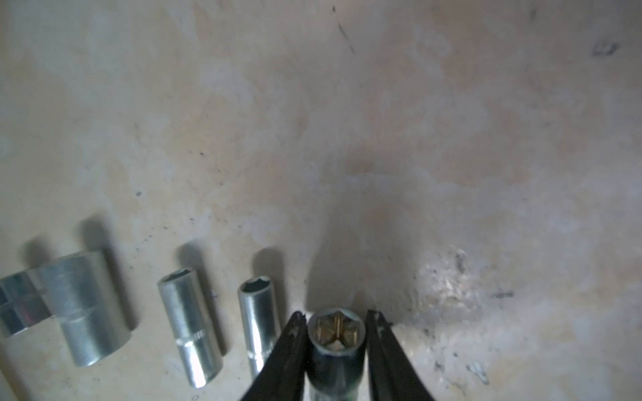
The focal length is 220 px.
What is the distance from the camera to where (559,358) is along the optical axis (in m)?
0.092

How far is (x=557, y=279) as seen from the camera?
8.7 centimetres

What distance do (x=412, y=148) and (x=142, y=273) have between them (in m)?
0.140

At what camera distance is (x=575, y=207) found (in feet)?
0.272

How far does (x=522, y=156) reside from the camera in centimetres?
8.3

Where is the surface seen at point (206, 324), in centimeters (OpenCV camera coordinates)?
(-5.6, 5.5, 10.3)

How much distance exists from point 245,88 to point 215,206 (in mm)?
50

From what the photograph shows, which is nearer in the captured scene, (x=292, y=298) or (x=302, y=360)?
(x=302, y=360)

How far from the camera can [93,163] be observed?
10.7 cm

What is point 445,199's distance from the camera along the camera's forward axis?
3.50 inches

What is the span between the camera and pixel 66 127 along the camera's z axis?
0.349 ft

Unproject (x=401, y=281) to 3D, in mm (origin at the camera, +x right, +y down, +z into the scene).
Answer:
(31, 34, 96)

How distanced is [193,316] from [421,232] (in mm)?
105

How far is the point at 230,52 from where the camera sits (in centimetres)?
9.1

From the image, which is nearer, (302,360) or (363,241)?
(302,360)

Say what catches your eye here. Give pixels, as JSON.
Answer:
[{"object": "dark socket", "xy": [336, 333]}]

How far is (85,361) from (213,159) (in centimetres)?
10.5
